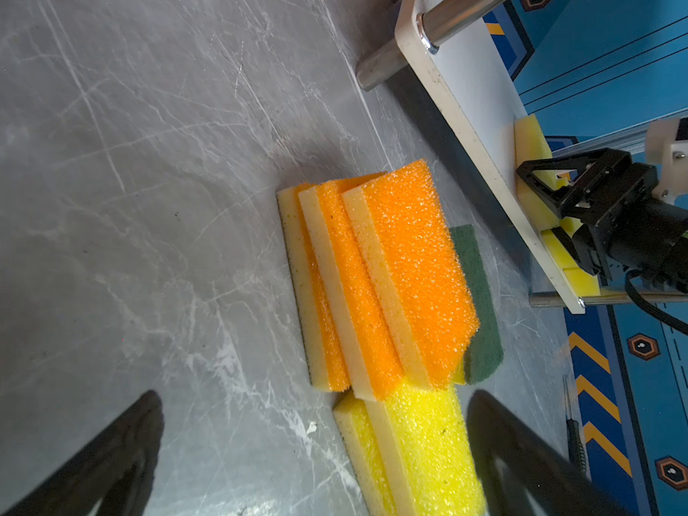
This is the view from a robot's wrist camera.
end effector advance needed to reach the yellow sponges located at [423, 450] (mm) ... 48
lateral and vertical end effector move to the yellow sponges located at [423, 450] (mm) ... right by 64, down by 102
